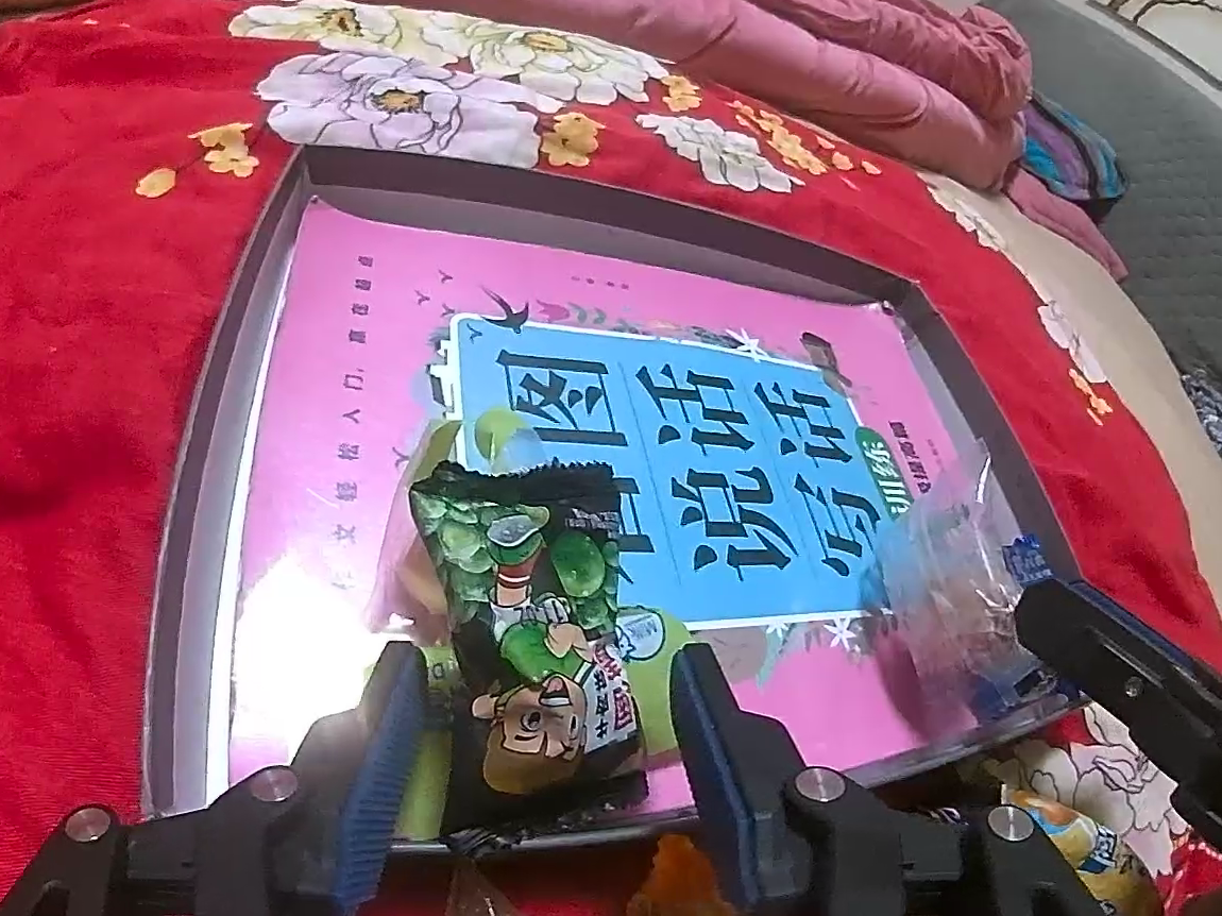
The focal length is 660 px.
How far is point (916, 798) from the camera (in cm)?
15.9
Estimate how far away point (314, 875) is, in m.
0.060
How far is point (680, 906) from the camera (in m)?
0.094
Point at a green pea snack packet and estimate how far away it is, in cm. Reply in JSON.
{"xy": [523, 550], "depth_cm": 11.1}
